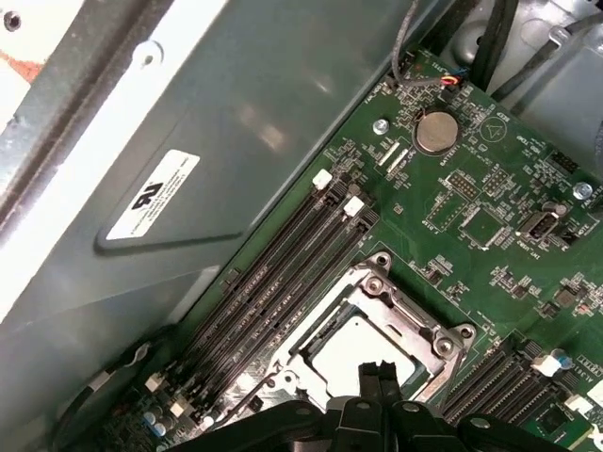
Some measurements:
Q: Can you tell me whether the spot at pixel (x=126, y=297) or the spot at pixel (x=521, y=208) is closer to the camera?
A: spot at pixel (x=126, y=297)
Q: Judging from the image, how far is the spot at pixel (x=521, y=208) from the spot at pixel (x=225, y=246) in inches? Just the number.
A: 5.8
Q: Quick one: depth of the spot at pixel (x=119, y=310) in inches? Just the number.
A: 5.9
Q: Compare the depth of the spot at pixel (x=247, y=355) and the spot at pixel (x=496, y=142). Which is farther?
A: spot at pixel (x=247, y=355)
